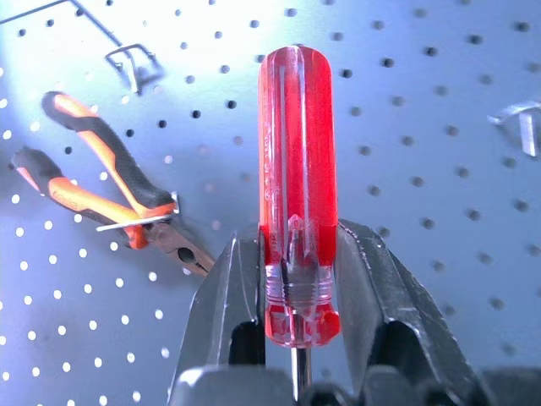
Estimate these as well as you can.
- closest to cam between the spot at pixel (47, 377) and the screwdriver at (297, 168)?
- The screwdriver at (297, 168)
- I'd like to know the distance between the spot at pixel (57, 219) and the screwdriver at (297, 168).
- 7.8 in
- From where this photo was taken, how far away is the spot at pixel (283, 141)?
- 3.9 in
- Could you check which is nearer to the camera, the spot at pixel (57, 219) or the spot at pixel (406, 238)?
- The spot at pixel (406, 238)
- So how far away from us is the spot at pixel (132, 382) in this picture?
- 8.1 in
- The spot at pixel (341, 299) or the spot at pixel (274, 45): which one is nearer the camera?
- The spot at pixel (341, 299)
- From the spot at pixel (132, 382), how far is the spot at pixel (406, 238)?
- 7.4 in
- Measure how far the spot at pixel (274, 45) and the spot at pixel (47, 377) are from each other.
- 10.3 in
